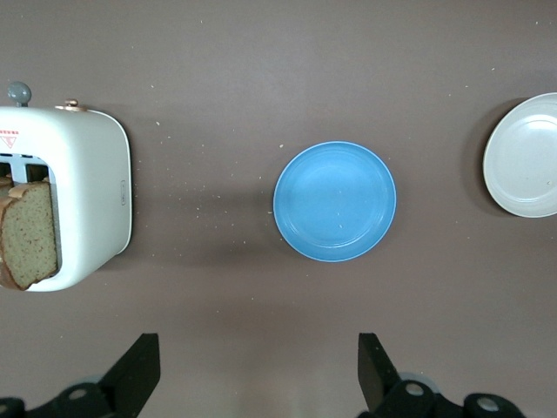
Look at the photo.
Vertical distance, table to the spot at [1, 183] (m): 0.171
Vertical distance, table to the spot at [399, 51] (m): 0.000
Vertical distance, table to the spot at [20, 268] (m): 0.218
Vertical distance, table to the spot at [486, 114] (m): 0.000
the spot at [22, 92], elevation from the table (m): 0.146
